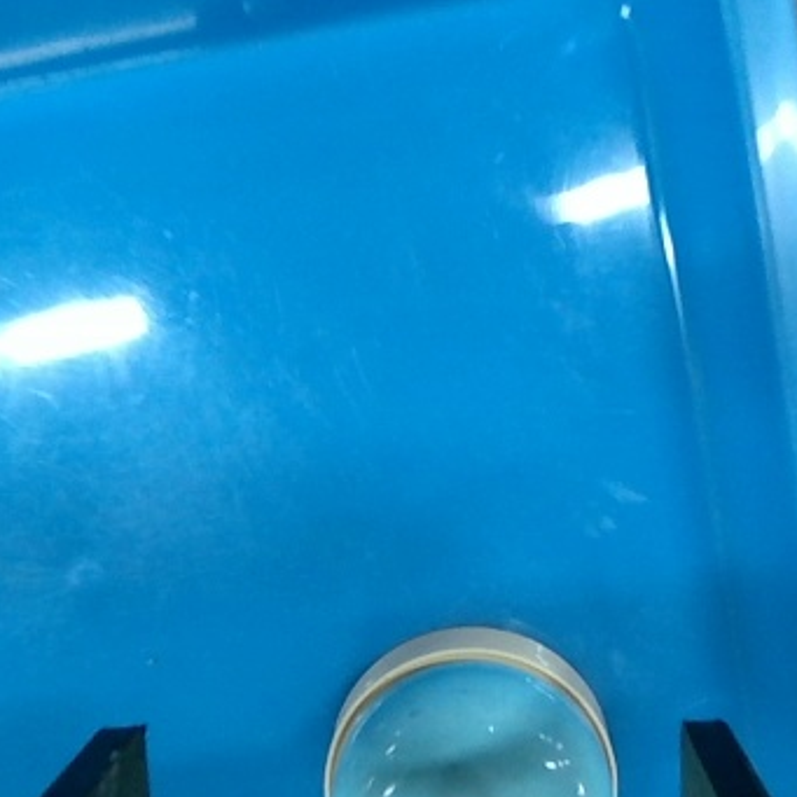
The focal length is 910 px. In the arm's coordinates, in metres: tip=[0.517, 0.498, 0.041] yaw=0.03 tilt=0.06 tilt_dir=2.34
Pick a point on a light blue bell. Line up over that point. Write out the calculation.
Light blue bell: pixel (473, 786)
Where the gripper would land: (422, 693)
Error right in the image ~ 0.011 m
Error up in the image ~ -0.014 m
Image right, in the arm's axes = (cos(yaw), sin(yaw)) = (cos(0.03), sin(0.03)) = (1.000, 0.030)
Image up, in the arm's axes = (-sin(yaw), cos(yaw)) = (-0.030, 1.000)
Move = error right * image right + error up * image up = 0.011 * (1.000, 0.030) + (-0.014) * (-0.030, 1.000) = (0.011, -0.014) m
Goal = tip + move = (0.517, 0.498) + (0.011, -0.014) = (0.528, 0.484) m
Length of the move = sqrt(0.011**2 + (-0.014)**2) = 0.018 m
Lined up before moving (within 0.02 m)? 0.018 < 0.02, so yes
